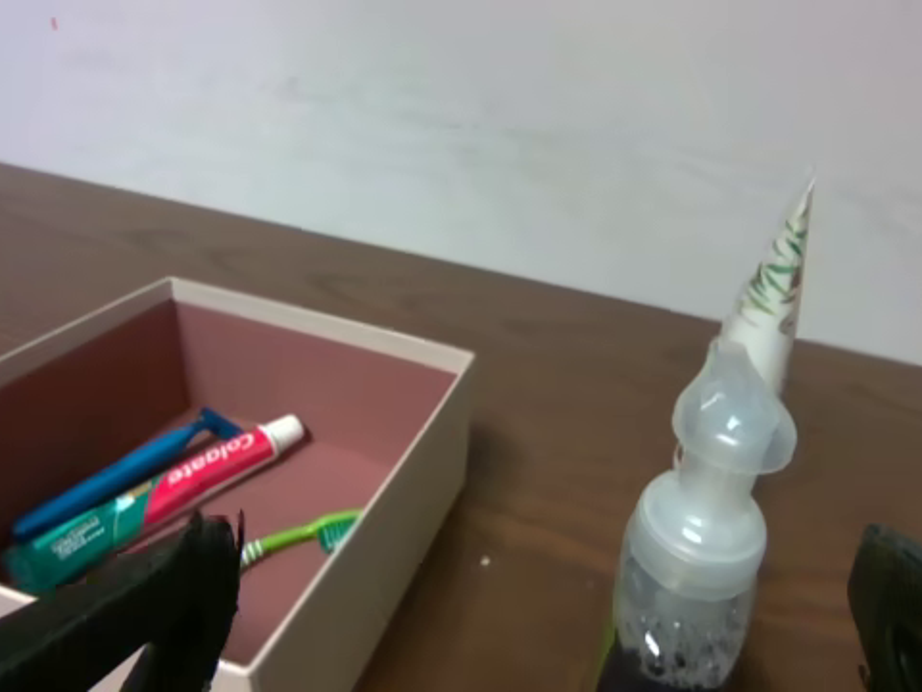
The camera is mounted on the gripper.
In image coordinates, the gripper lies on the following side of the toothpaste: right.
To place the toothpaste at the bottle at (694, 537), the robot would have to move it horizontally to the right in the image.
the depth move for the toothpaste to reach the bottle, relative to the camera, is closer
